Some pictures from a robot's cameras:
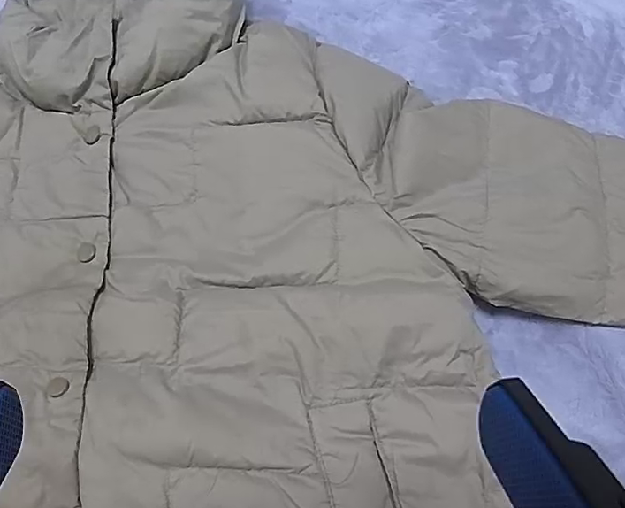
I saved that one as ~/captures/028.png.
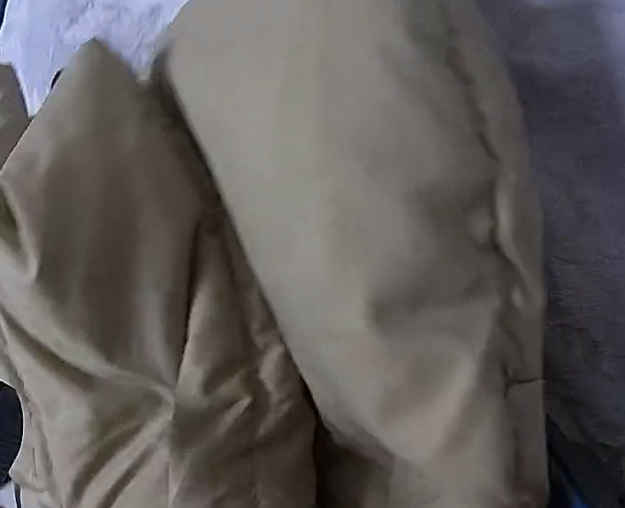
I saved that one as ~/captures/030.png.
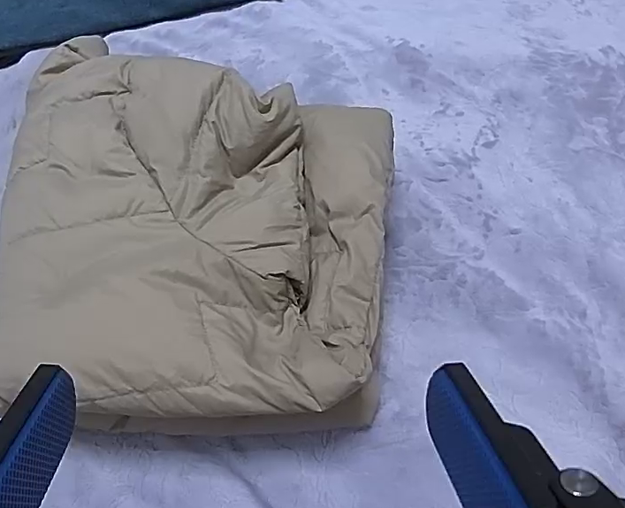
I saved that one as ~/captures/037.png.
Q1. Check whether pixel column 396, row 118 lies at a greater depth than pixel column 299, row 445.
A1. Yes

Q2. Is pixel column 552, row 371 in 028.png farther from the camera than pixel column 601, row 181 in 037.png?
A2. No

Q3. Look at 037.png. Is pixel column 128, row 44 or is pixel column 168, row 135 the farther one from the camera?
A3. Pixel column 128, row 44

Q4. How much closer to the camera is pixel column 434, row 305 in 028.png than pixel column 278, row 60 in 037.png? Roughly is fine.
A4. 24 cm

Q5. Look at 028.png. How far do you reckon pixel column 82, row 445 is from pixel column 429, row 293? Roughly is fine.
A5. Roughly 23 cm

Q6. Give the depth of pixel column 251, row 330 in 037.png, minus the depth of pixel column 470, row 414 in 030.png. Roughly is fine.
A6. 25 cm

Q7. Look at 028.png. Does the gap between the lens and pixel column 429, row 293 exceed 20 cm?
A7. Yes

